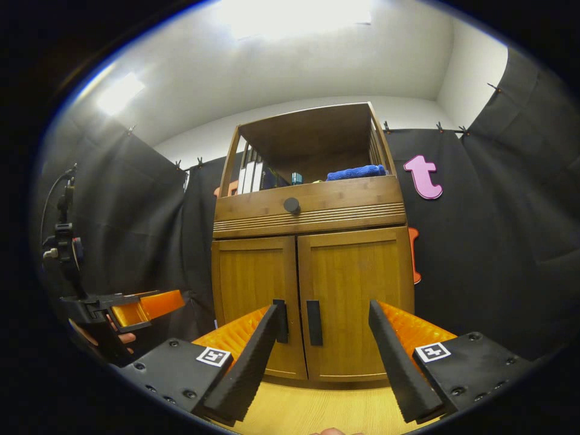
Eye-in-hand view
In terms of distance to the camera, which is greater: the wooden shoe cabinet at (x=309, y=241) or the spot at pixel (x=250, y=341)? Answer in JSON.
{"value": "wooden shoe cabinet at (x=309, y=241)"}
Tell me how far into the scene the spot at pixel (x=479, y=284) sits, measured from the camera. In centimetres, please. Roughly is fine. Answer in JSON.
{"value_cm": 57}
Now find how far the wooden shoe cabinet at (x=309, y=241) is from the spot at pixel (x=354, y=235). In centimetres, please. Roughly is fine. Answer in JSON.
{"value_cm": 12}
camera to the spot at pixel (x=169, y=218) distance pls
In centimetres, please. Roughly is fine. Answer in JSON.
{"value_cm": 118}
What's the length of the vector from the spot at pixel (x=196, y=260) to the spot at pixel (x=237, y=244)? In centimetres, please. Roughly is fine. Answer in JSON.
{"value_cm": 81}
Not the pixel distance, the real one: how far is the spot at pixel (x=169, y=218) from the spot at pixel (x=479, y=284)? In centimetres, please. Roughly is fine. Answer in JSON.
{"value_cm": 194}
how far apart the spot at pixel (x=250, y=341) and the spot at pixel (x=209, y=165)
In centimetres, please. Roughly is fine. Answer in JSON.
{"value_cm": 157}
depth check: the spot at pixel (x=354, y=235) vs the spot at pixel (x=209, y=165), which is farther
Answer in JSON.
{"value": "spot at pixel (x=209, y=165)"}
